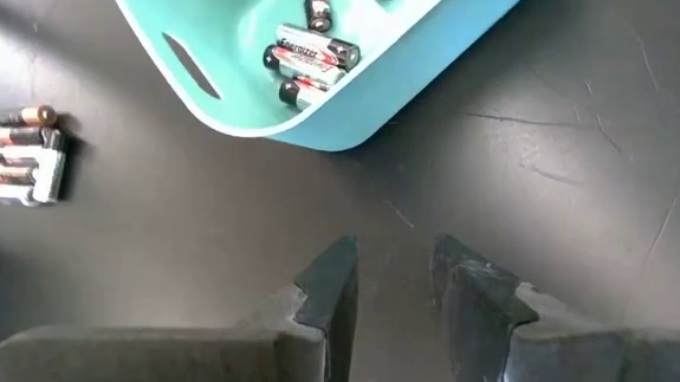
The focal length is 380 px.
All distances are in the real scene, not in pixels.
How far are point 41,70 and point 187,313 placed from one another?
0.814 ft

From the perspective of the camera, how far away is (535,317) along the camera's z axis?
59mm

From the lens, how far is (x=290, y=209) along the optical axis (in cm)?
21.3

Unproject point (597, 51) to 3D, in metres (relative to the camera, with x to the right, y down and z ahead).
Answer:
(0.117, -0.063, 0.168)

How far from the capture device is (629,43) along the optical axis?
0.16 meters

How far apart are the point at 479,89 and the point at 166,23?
15.2 cm

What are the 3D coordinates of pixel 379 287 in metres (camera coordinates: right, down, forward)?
(0.019, 0.047, 0.188)

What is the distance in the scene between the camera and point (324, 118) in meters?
0.14

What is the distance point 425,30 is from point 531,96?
0.255 ft

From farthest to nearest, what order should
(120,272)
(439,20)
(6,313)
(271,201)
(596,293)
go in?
(6,313), (120,272), (271,201), (596,293), (439,20)

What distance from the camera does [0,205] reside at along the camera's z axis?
1.014 feet

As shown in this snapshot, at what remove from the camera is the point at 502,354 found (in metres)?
0.06

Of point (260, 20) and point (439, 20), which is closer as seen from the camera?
point (439, 20)

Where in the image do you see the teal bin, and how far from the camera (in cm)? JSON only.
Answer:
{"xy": [343, 115], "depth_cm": 14.5}

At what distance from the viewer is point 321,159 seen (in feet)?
0.69

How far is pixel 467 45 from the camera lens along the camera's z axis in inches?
6.98

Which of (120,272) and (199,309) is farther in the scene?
(120,272)
